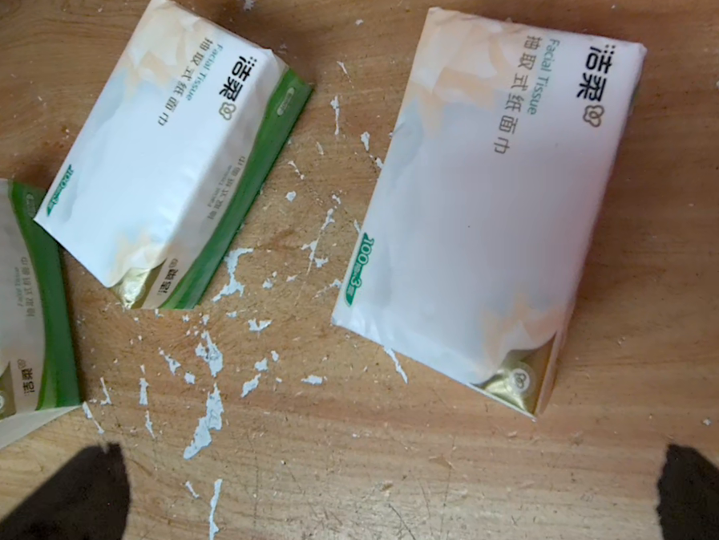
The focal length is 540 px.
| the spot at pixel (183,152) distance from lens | 0.270 m |
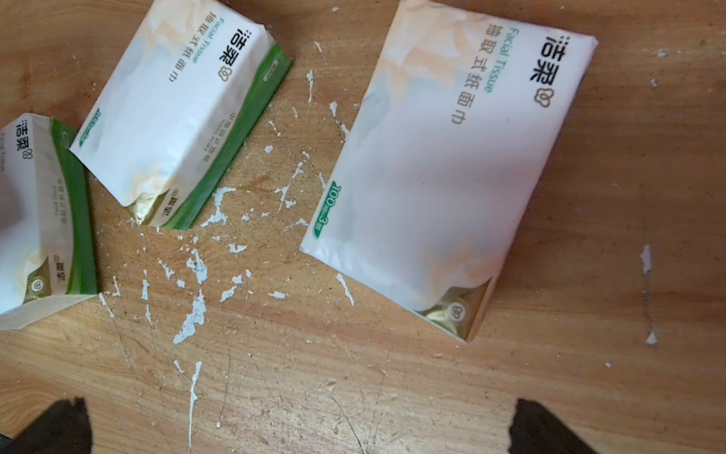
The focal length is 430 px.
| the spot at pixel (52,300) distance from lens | 0.284 m |
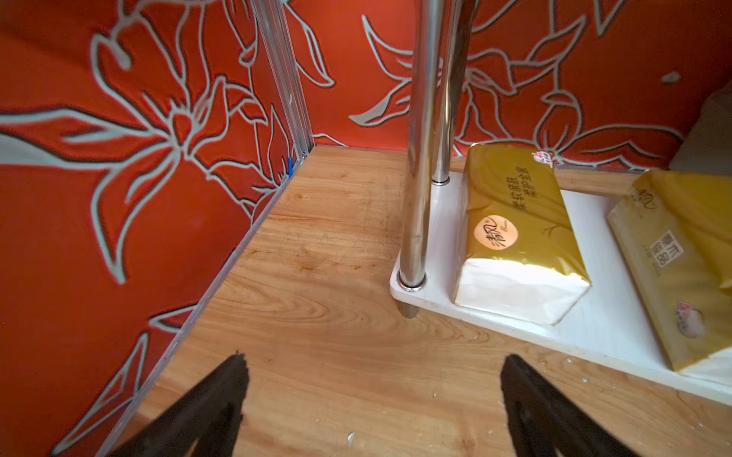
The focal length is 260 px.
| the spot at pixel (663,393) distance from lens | 0.234 m |
